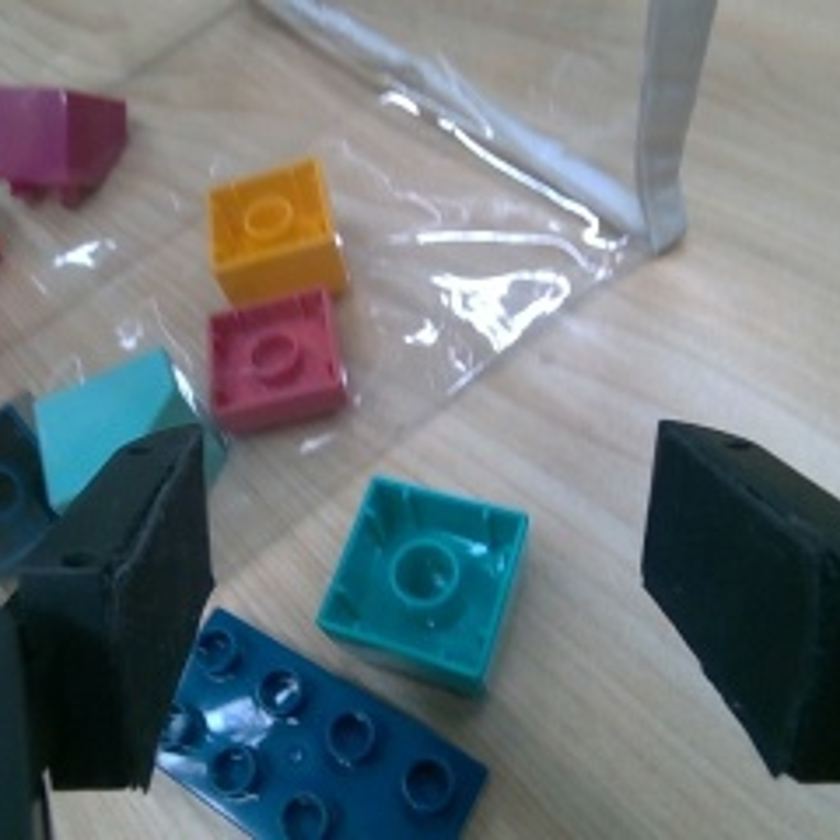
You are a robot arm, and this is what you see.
If the image is given a quarter turn counterclockwise, would the pink block @ (x=278, y=358) end up above or below the teal block @ (x=428, y=579)?
Answer: below
Loading items starting from the right side of the image, is the teal block @ (x=428, y=579) loaded after or before the pink block @ (x=278, y=358)?
Answer: before
